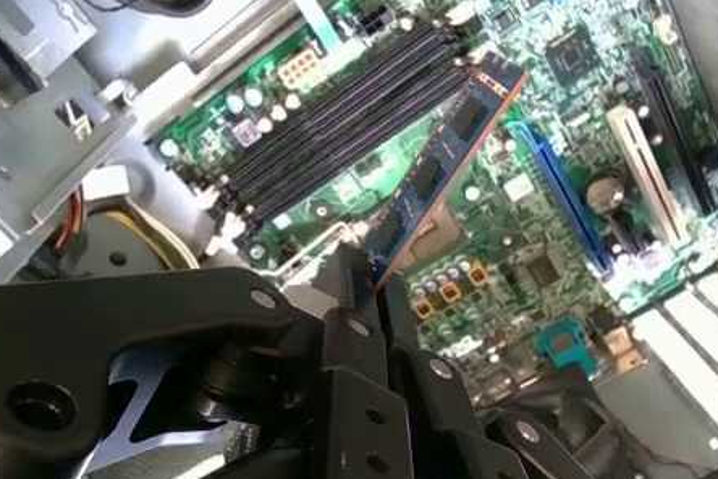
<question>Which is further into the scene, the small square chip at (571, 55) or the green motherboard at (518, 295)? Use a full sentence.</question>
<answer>Measured from the camera, the farther of the small square chip at (571, 55) and the green motherboard at (518, 295) is the green motherboard.</answer>
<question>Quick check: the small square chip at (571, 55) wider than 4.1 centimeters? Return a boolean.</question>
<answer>false</answer>
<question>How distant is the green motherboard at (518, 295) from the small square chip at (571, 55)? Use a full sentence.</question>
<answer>A string stretched from the small square chip at (571, 55) to the green motherboard at (518, 295) would measure 13.5 centimeters.</answer>
